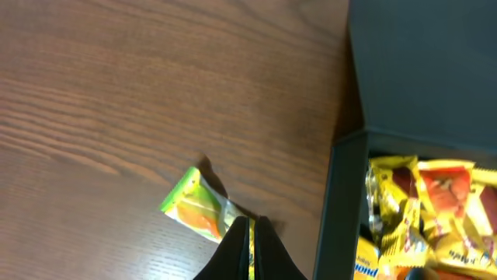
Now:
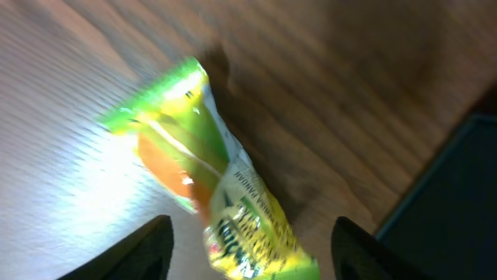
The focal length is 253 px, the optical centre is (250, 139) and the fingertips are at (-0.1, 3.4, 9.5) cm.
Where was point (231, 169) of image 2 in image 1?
[224, 210]
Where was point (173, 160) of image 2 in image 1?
[196, 212]
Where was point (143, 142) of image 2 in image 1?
[180, 209]
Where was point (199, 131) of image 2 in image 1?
[200, 193]
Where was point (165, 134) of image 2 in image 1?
[189, 201]
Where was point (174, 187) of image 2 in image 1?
[199, 225]
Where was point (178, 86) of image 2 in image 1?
[188, 180]
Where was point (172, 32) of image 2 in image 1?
[181, 160]
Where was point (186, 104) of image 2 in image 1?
[194, 185]
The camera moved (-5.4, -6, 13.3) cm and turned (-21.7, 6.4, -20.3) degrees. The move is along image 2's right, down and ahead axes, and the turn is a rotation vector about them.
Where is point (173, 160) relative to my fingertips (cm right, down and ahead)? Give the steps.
Match in image 1: (196, 212)
Lens distortion: small
Without the rotation = (196, 212) rotated by (21.7, -6.4, 20.3) degrees = (162, 88)
Disparity in y = 88 − 160 = -72 px
Pixels from centre = 88 − 139 = -51 px
Depth = (focal length × move down − pixels from centre × move ahead) ÷ disparity = (253 × (-6) − (-51) × 13.3) ÷ (-72) = (-1518 − (-678.3)) ÷ (-72) = -839.7 ÷ (-72) = 11.7 cm
Right of the camera = (x − centre x) × depth ÷ focal length = (173 − 250) × 11.7 ÷ 253 = -3.6 cm
Down from the camera = (y − centre y) × depth ÷ focal length = (160 − 139) × 11.7 ÷ 253 = 1.0 cm
From the fingertips = (right, down, depth) − fingertips = (-3.6, 1.0, 11.7) − (-0.1, 3.4, 9.5) = (-3.5, -2.4, 2.2) cm
If I closed now, would that point be between the fingertips? no
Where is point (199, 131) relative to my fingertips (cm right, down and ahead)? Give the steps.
Match in image 1: (200, 193)
Lens distortion: small
Without the rotation = (200, 193) rotated by (21.7, -6.4, 20.3) degrees = (171, 71)
Disparity in y = 71 − 131 = -60 px
Pixels from centre = 71 − 139 = -68 px
Depth = (focal length × move down − pixels from centre × move ahead) ÷ disparity = (253 × (-6) − (-68) × 13.3) ÷ (-60) = (-1518 − (-904.4)) ÷ (-60) = -613.6 ÷ (-60) = 10.2 cm
Right of the camera = (x − centre x) × depth ÷ focal length = (199 − 250) × 10.2 ÷ 253 = -2.1 cm
Down from the camera = (y − centre y) × depth ÷ focal length = (131 − 139) × 10.2 ÷ 253 = -0.3 cm
From the fingertips = (right, down, depth) − fingertips = (-2.1, -0.3, 10.2) − (-0.1, 3.4, 9.5) = (-2.0, -3.7, 0.7) cm
If I closed now, would that point be between the fingertips? no
